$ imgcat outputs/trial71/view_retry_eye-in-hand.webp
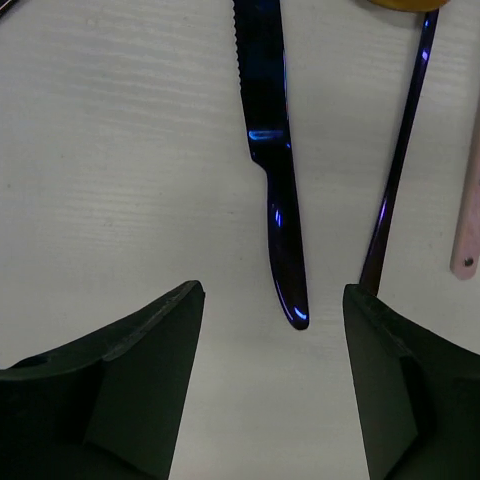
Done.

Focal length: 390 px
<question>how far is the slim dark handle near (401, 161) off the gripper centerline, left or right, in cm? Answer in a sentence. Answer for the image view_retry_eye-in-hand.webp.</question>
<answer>Measured sideways from the fingers, the position of the slim dark handle near (401, 161) is 5.9 centimeters to the right.</answer>
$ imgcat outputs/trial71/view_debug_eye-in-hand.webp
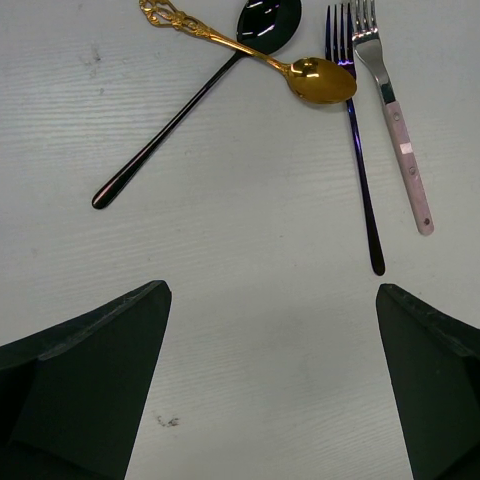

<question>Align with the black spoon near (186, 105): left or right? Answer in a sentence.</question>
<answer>With respect to the fingers, the black spoon near (186, 105) is located on the left.</answer>
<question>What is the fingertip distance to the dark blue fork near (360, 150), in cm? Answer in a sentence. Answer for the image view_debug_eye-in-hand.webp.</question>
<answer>Measured from the fingertips, the dark blue fork near (360, 150) is 20.3 centimeters away.</answer>
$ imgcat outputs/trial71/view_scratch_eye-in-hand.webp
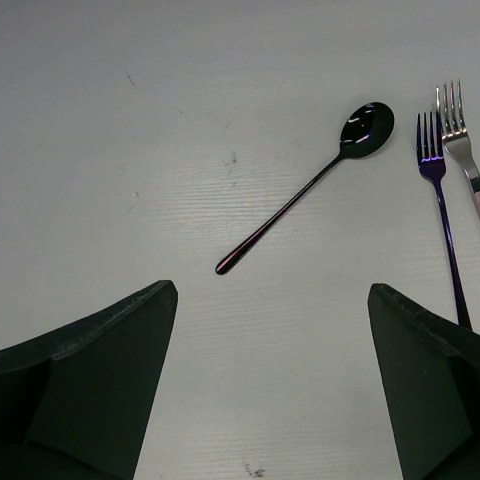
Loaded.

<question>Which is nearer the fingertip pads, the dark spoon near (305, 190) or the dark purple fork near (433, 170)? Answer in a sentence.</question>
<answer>Comparing distances from the fingertips to the dark spoon near (305, 190) and to the dark purple fork near (433, 170), the shorter one belongs to the dark spoon.</answer>
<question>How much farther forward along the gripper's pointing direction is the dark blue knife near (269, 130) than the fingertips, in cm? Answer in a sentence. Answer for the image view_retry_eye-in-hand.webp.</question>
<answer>The axial distance from the jaws to the dark blue knife near (269, 130) is 6.6 centimeters.</answer>
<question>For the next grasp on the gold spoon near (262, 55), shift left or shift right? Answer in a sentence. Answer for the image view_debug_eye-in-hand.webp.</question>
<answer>The lateral correction needed for the gold spoon near (262, 55) is to the left.</answer>
